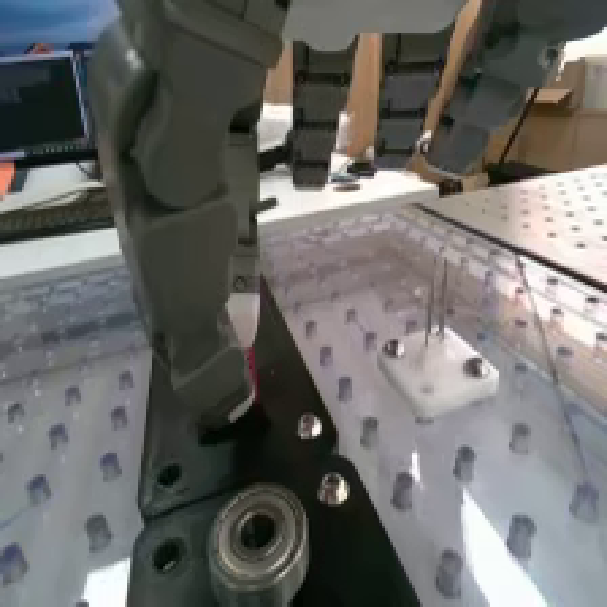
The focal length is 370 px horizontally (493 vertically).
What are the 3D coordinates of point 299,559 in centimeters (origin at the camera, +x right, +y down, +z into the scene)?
(-0.2, 4.4, 8.4)

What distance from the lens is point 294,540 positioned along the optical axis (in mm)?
86

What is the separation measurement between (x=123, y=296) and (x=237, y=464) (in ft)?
0.622

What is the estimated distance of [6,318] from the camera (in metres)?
0.262

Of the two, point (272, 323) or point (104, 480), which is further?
point (272, 323)

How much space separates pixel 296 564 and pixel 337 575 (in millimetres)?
16

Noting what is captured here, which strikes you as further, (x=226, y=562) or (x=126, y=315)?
(x=126, y=315)

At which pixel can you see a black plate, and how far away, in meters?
(359,521), 0.105 meters

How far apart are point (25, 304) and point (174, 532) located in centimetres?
24.9

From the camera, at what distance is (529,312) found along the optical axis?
0.668 feet

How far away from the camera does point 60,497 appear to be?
135 millimetres

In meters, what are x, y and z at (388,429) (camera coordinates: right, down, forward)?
(0.032, 0.038, 0.146)

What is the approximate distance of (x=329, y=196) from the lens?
29.10 inches

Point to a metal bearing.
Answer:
(258,540)

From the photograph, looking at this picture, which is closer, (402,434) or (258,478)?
(258,478)

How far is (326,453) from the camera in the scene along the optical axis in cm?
12.7

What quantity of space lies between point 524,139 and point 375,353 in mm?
3031

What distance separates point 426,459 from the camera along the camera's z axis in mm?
133

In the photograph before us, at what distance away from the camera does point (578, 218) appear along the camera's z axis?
0.316 m
